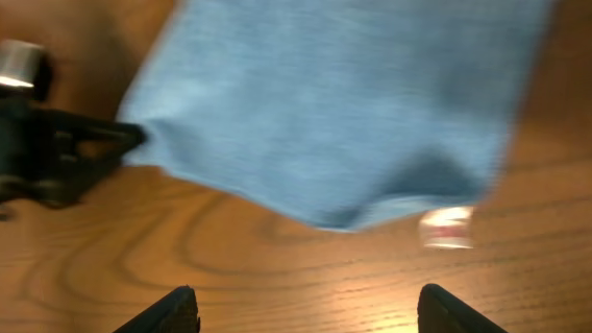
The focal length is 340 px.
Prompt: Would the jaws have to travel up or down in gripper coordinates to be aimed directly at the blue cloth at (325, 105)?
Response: up

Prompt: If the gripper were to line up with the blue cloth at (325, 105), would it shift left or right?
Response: right

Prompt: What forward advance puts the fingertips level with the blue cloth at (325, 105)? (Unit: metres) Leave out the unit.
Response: 0.169

